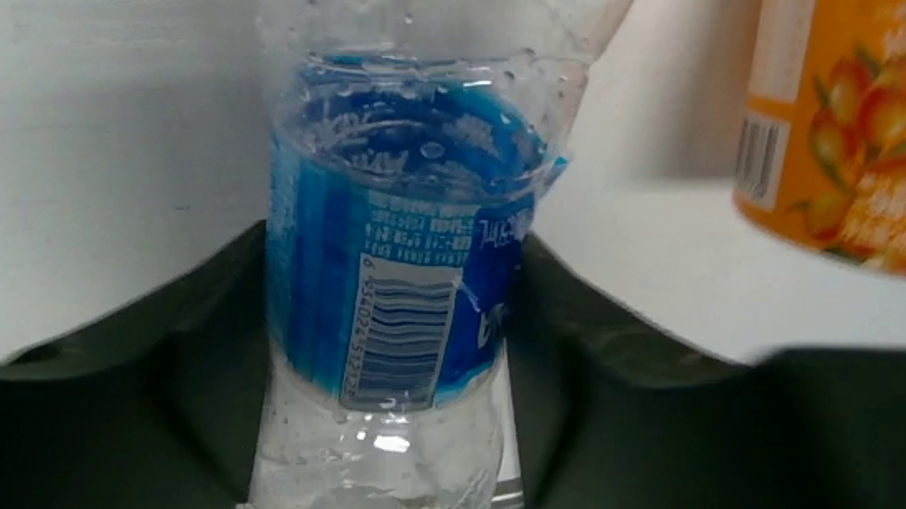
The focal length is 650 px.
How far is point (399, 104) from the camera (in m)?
0.10
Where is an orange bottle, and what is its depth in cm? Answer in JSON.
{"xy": [848, 141], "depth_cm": 12.3}
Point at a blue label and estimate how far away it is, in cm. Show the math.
Location: (392, 263)
Edges: (268, 238), (519, 255)
Apparent span = √((519 − 268)² + (255 − 238)²) = 252 px
True span ≈ 4.4 cm
Distance from the camera = focal length × true span / apparent span = 650 × 4.4 / 252 = 11.3 cm
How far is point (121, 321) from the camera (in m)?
0.09
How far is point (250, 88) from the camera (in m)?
0.15
